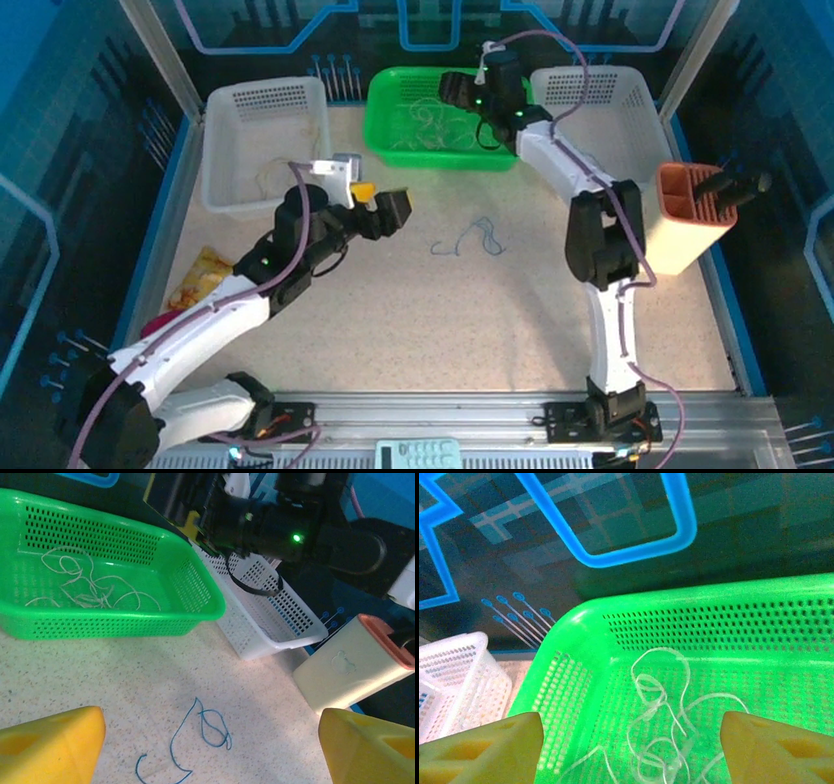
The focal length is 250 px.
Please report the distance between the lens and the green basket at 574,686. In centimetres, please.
33.9 cm
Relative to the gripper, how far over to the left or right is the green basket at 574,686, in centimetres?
left: 7.2 cm
